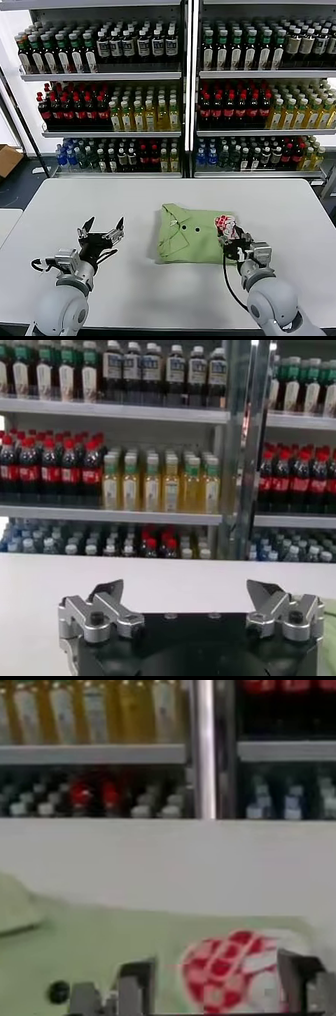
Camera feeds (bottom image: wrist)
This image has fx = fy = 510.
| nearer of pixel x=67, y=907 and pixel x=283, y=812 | Pixel x=67, y=907 |
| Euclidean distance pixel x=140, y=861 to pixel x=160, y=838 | 5 centimeters |
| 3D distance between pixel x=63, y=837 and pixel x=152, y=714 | 61 centimeters |
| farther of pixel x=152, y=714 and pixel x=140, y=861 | Pixel x=152, y=714 |
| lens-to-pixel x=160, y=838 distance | 50 centimeters |
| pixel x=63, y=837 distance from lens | 52 centimeters |
